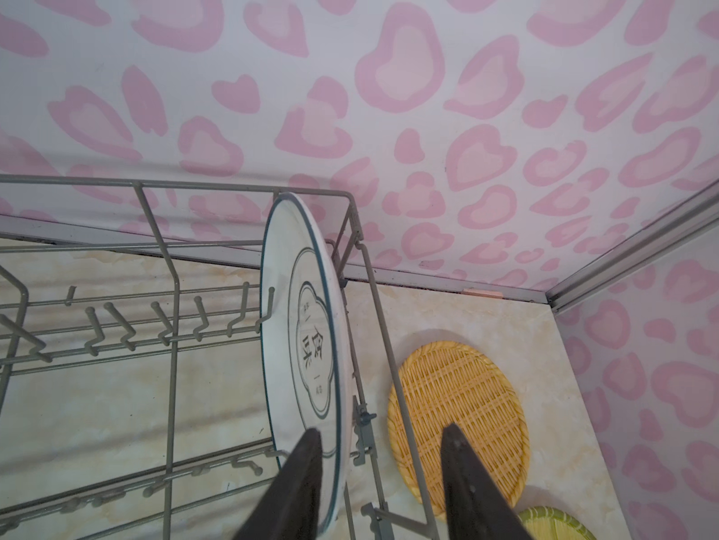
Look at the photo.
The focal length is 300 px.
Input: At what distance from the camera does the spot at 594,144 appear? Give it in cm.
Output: 28.9
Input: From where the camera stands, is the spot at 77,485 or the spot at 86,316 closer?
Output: spot at 77,485
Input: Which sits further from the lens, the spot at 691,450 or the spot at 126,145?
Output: spot at 691,450
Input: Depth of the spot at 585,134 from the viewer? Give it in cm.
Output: 28.1
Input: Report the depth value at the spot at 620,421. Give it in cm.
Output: 41.9
